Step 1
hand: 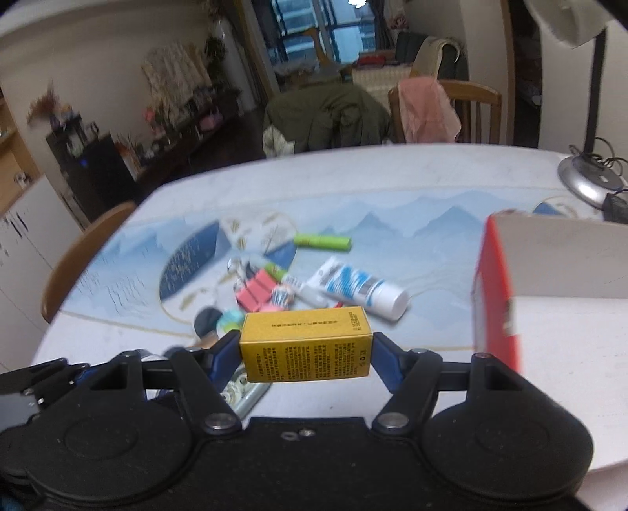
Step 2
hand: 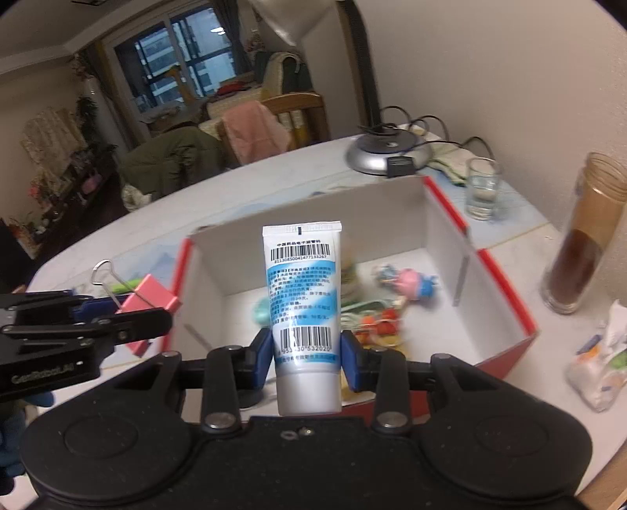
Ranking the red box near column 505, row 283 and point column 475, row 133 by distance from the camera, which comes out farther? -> Point column 475, row 133
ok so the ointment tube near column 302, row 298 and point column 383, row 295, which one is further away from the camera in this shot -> Point column 383, row 295
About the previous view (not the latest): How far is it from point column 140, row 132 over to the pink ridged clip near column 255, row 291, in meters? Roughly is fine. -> 3.27 m
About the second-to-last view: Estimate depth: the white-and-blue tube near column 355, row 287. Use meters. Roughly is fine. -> 0.32 m
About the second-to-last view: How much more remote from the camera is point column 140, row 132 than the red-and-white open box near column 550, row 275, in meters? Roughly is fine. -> 2.38 m
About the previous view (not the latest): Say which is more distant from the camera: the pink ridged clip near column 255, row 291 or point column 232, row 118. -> Point column 232, row 118
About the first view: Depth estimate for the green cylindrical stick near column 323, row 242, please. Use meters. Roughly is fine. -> 0.40 m
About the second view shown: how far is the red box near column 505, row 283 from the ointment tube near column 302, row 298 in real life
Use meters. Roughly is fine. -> 0.15 m
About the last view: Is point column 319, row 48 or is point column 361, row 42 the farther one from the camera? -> Point column 319, row 48
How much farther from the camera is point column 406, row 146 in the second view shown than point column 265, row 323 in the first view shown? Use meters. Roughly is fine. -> 0.37 m
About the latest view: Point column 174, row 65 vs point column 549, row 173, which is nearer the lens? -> Point column 549, row 173
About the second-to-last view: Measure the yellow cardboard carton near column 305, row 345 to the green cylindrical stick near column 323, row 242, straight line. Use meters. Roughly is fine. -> 0.29 m
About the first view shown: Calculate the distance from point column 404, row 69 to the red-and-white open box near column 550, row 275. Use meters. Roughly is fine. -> 2.55 m
